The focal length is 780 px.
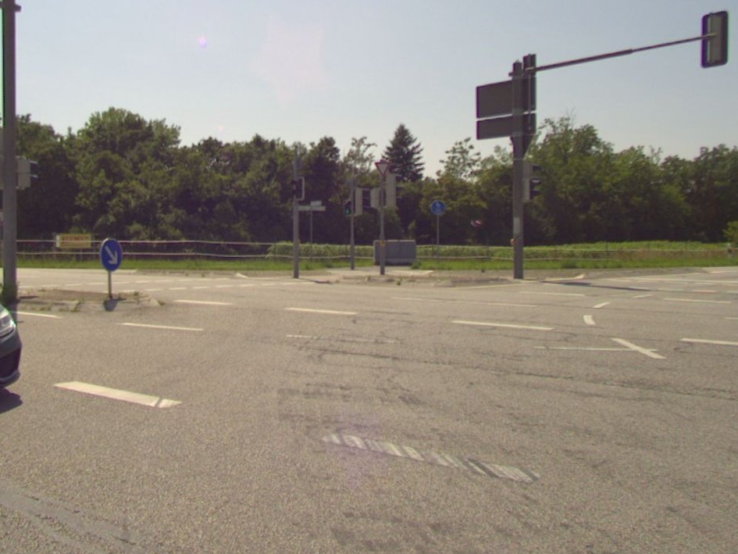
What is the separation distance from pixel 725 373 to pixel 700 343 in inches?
72.5

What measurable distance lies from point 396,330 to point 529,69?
15025 mm

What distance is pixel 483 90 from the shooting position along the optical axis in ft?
82.3

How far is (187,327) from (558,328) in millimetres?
5084

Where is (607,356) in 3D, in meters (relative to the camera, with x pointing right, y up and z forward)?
(2.50, -0.81, 9.03)

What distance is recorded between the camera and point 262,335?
10.3 metres

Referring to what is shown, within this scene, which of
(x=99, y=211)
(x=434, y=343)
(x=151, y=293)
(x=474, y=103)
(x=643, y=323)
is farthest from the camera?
(x=99, y=211)

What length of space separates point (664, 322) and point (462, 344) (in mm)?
3926

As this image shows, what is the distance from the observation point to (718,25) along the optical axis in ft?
70.7

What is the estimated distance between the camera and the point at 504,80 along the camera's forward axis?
24477 millimetres

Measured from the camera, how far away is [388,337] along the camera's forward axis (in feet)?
34.0

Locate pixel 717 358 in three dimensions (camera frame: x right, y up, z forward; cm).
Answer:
(355, -79, 897)

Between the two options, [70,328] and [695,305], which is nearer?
[70,328]

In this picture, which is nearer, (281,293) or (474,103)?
(281,293)

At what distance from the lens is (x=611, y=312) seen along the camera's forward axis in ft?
44.9

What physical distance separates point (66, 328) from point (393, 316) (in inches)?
197

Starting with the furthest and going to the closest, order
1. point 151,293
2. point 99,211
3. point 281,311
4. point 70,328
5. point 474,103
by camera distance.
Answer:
1. point 99,211
2. point 474,103
3. point 151,293
4. point 281,311
5. point 70,328

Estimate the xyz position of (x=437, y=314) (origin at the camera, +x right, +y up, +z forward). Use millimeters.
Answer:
(1041, -568, 12950)

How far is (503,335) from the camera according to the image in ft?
34.2

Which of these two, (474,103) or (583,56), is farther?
(474,103)

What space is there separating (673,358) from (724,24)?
1557cm

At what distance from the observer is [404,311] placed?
43.6 feet

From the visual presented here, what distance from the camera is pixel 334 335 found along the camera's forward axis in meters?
10.3
